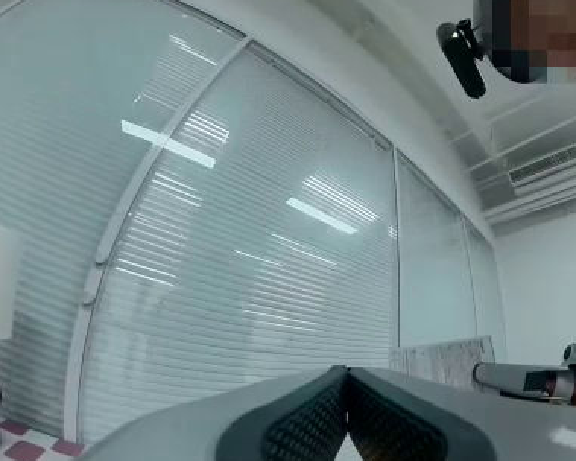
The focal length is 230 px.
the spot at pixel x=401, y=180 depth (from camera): 135cm
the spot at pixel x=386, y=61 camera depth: 191cm
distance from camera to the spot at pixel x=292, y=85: 112cm
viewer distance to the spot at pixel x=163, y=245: 61cm
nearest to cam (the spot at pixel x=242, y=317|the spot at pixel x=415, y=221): the spot at pixel x=242, y=317
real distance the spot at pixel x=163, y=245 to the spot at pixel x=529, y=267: 348cm
